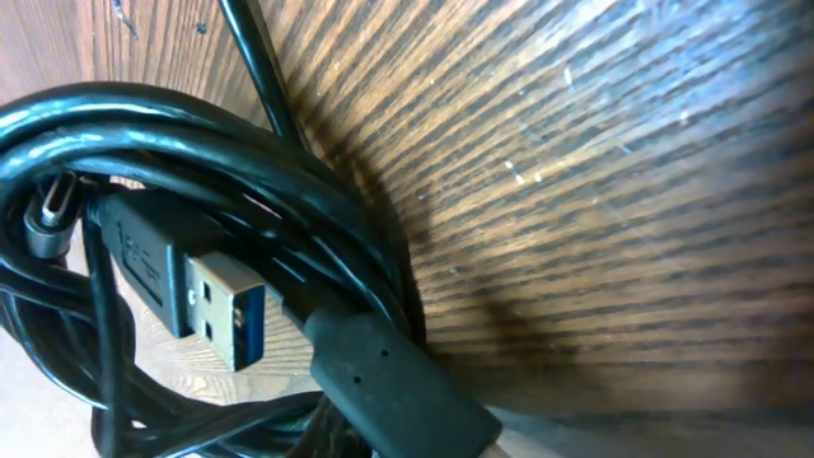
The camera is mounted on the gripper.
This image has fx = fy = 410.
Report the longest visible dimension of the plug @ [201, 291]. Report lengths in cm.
Approx. 4 centimeters.
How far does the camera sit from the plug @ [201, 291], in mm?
Approx. 75 millimeters.
